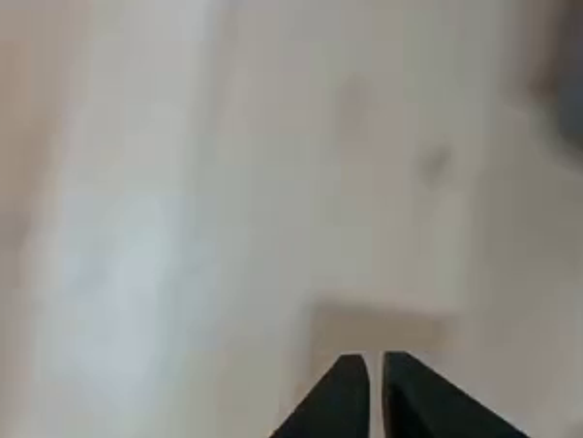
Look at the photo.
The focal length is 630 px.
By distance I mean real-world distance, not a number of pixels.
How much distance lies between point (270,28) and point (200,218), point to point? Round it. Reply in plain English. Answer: They're about 6 cm apart.
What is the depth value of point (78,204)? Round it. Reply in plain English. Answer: Estimated at 20 cm.
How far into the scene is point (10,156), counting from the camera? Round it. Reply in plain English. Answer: Roughly 20 cm.
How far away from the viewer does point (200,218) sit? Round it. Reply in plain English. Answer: I'd say 20 cm.
